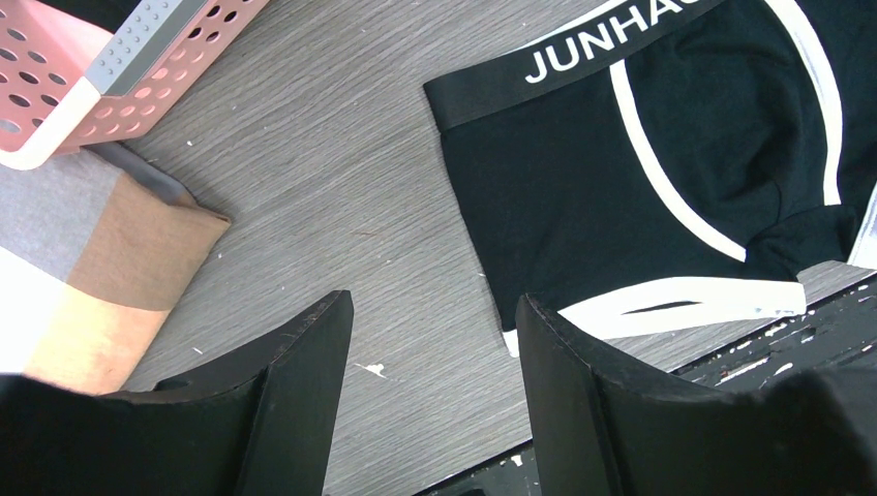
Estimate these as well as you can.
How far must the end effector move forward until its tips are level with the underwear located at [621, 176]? 0.133m in the pointing direction.
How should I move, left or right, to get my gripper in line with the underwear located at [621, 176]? Hmm, right.
